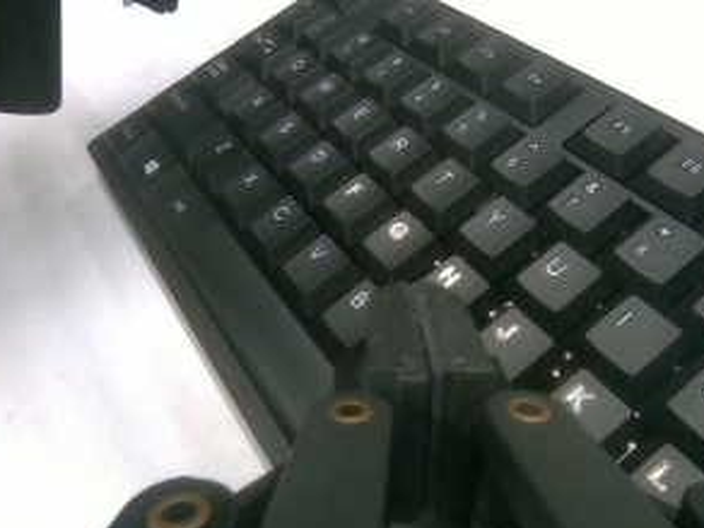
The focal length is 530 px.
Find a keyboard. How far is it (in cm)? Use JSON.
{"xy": [384, 150], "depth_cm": 14.5}
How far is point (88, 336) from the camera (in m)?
0.162
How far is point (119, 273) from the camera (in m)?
0.173
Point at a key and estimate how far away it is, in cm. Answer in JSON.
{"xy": [620, 141], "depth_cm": 12.6}
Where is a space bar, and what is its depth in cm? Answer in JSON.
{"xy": [288, 367], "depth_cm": 12.1}
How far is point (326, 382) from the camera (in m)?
0.107
